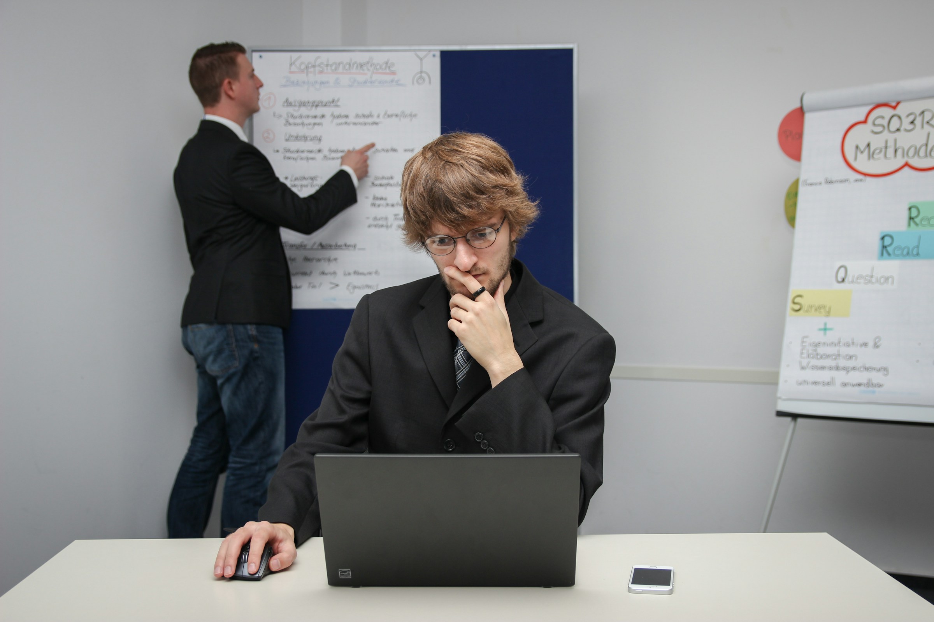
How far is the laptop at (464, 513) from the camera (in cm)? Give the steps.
Edge pixels: (321, 519), (577, 519)
True size parallel to the image plane ~ 33.8 cm
Apparent size = 577 - 321 = 256 px
Focal length ~ 650 px
Depth = focal length * true size / apparent size = 650 * 33.8 / 256 = 85.8 cm
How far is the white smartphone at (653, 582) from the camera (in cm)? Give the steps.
Edge pixels: (630, 579), (673, 581)
True size parallel to the image plane ~ 6.3 cm
Apparent size = sqrt((673 - 630)**2 + (581 - 579)**2) = 43 px
Depth = focal length * true size / apparent size = 650 * 6.3 / 43 = 95.2 cm
